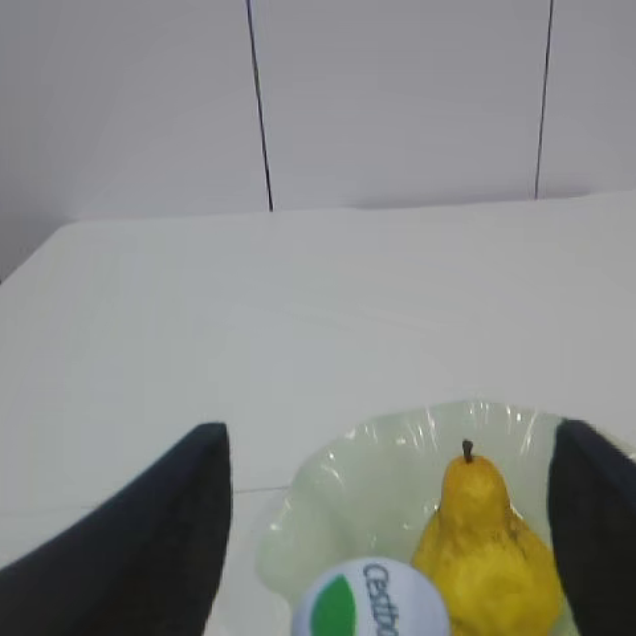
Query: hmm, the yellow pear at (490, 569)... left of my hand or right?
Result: Right
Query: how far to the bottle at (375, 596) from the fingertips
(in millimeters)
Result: 34 mm
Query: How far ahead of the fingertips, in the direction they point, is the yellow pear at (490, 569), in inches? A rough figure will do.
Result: 5 in
